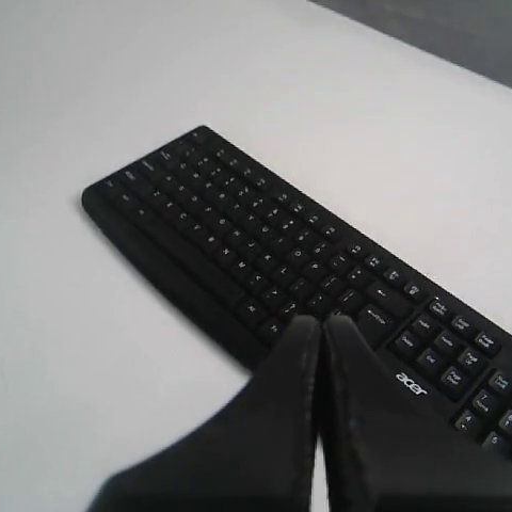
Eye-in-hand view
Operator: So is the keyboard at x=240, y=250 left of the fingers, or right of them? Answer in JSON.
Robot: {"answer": "left"}
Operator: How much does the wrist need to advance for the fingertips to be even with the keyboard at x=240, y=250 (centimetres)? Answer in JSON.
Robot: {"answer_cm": 27.9}
